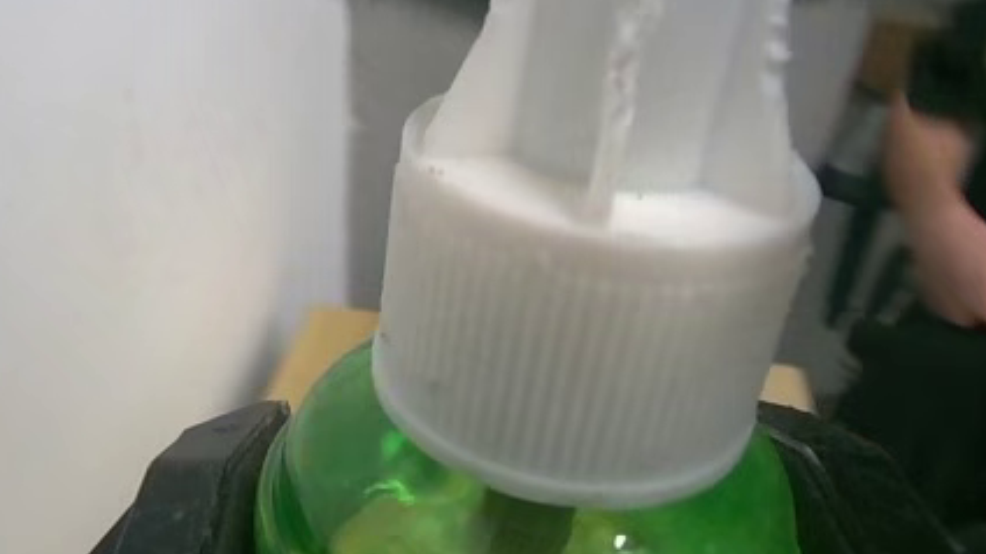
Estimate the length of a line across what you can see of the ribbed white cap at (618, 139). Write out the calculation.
Physical size ~ 2.6 cm
Edge pixels: (415, 115), (798, 161)
Size in pixels = sqrt((798 - 415)**2 + (161 - 115)**2) = 386 px
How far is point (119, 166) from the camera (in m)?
0.346
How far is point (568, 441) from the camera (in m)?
0.060
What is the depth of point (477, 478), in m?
0.062
